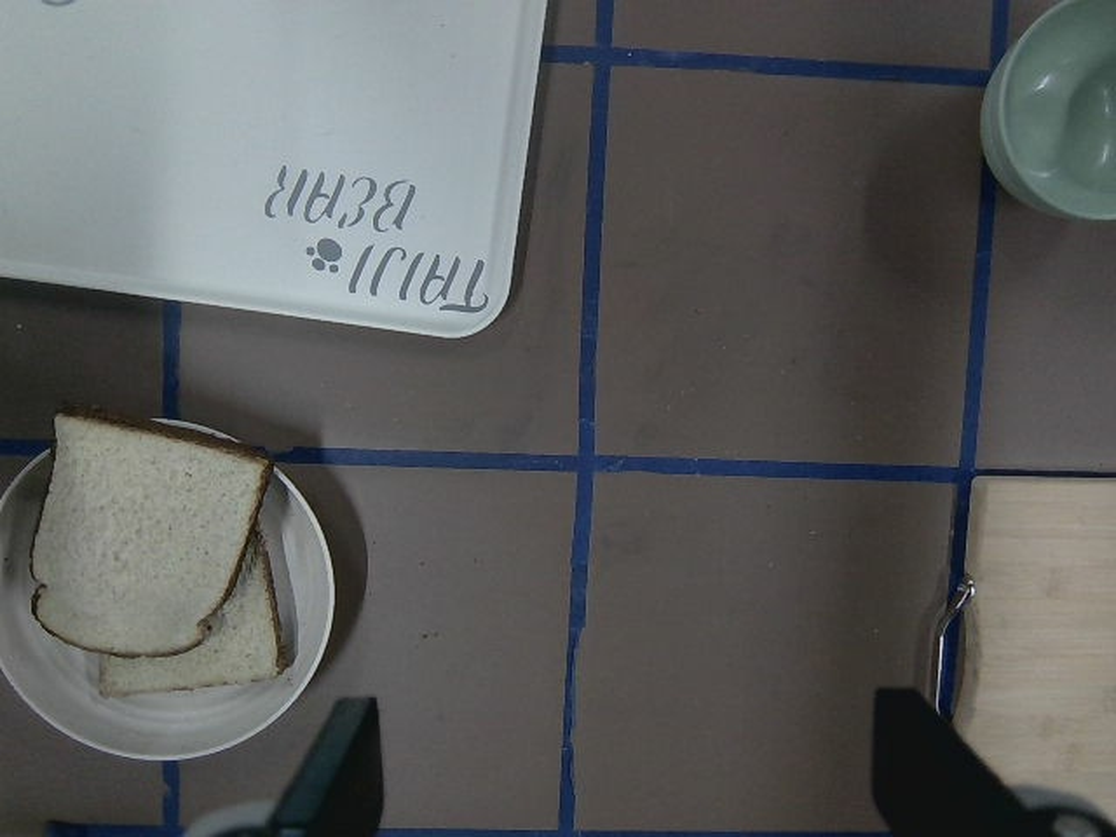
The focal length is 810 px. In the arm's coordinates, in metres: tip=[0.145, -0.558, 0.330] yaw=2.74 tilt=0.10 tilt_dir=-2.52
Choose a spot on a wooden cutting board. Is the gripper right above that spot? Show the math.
Wooden cutting board: pixel (1036, 701)
Going straight down, the gripper lands at: (555, 501)
Gap right in the image ≈ 0.291 m
Gap up in the image ≈ -0.128 m
Image right, in the arm's axes = (cos(yaw), sin(yaw)) = (cos(2.74), sin(2.74)) = (-0.920, 0.391)
Image up, in the arm's axes = (-sin(yaw), cos(yaw)) = (-0.391, -0.920)
Move = gap right × image right + gap up × image up = 0.291 × (-0.920, 0.391) + (-0.128) × (-0.391, -0.920) = (-0.218, 0.232) m
Goal = tip + move = (0.145, -0.558) + (-0.218, 0.232) = (-0.073, -0.326) m
Length of the move = √((-0.218)² + 0.232²) = 0.318 m
Lined up (within 0.02 m)? 0.318 ≥ 0.02, so no
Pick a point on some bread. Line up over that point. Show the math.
Bread: pixel (152, 504)
Going straight down, the gripper lands at: (555, 501)
Gap right in the image ≈ -0.215 m
Gap up in the image ≈ 0.011 m
Image right, in the arm's axes = (cos(yaw), sin(yaw)) = (cos(2.74), sin(2.74)) = (-0.920, 0.391)
Image up, in the arm's axes = (-sin(yaw), cos(yaw)) = (-0.391, -0.920)
Move = gap right × image right + gap up × image up = -0.215 × (-0.920, 0.391) + 0.011 × (-0.391, -0.920) = (0.193, -0.094) m
Goal = tip + move = (0.145, -0.558) + (0.193, -0.094) = (0.338, -0.652) m
Length of the move = √(0.193² + (-0.094)²) = 0.215 m
Already lined up (within 0.02 m)? 0.215 ≥ 0.02, so no
